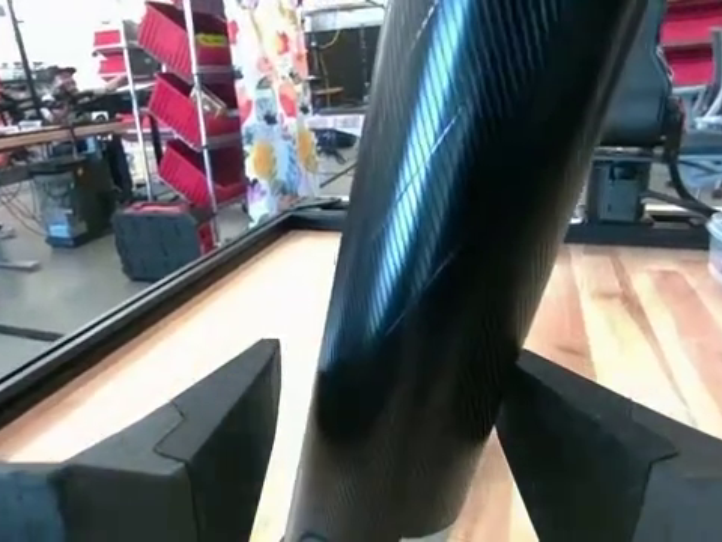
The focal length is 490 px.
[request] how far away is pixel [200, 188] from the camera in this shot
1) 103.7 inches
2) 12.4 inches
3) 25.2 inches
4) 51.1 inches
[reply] 1
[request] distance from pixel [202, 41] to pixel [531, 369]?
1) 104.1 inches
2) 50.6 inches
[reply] 1
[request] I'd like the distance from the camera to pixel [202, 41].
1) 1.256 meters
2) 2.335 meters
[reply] 2
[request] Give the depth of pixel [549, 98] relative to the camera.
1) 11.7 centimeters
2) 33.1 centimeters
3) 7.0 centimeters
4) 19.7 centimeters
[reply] 3
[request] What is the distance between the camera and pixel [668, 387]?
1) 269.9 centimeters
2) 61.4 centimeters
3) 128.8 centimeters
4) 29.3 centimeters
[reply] 4
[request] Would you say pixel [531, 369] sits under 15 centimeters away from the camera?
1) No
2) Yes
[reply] 2
